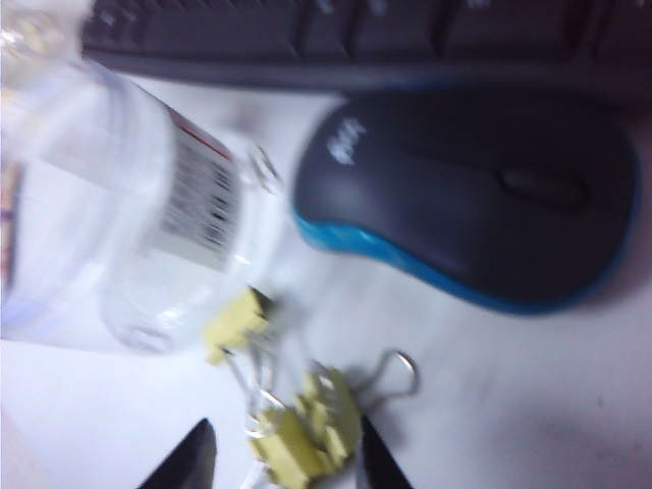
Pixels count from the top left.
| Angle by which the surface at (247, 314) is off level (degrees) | 3 |
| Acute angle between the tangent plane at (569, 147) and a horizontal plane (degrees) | 30 |
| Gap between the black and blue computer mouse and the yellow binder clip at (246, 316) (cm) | 3.2 |
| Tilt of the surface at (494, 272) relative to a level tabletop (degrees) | 32 |
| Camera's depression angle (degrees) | 53 |
